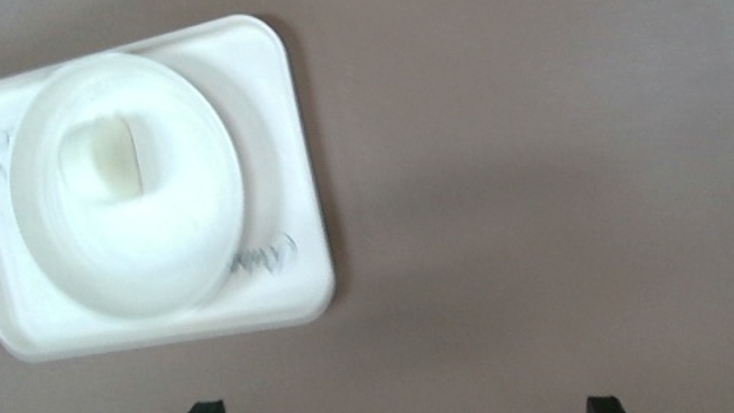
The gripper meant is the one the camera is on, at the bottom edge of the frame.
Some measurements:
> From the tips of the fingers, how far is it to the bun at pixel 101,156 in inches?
15.6
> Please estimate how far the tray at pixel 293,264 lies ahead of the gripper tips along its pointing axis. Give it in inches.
10.6
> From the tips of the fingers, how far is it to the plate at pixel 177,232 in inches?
13.7
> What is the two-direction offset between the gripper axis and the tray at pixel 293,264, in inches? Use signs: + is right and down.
(-3.8, 1.0)
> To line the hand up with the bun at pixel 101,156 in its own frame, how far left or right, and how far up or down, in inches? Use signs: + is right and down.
(-9.8, -1.9)
